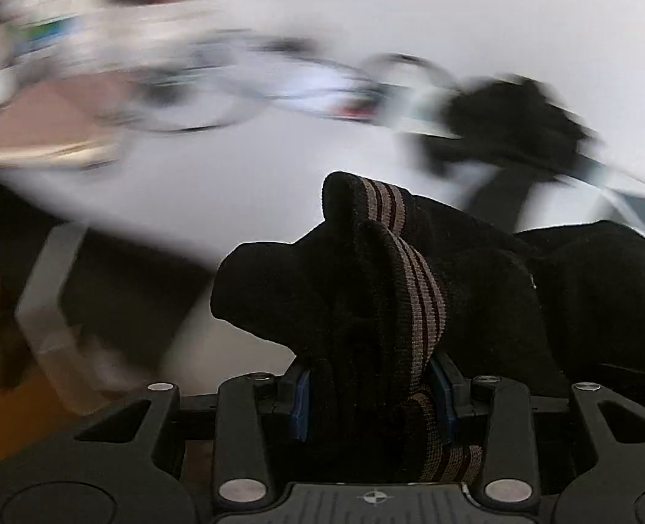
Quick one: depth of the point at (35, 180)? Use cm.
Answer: 36.3 cm
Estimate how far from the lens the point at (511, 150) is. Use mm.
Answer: 518 mm
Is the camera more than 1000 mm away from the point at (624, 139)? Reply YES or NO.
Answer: NO
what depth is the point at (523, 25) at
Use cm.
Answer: 57.7 cm
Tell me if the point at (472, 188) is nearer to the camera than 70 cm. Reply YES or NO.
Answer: YES
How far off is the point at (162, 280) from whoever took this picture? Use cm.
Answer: 33.3 cm
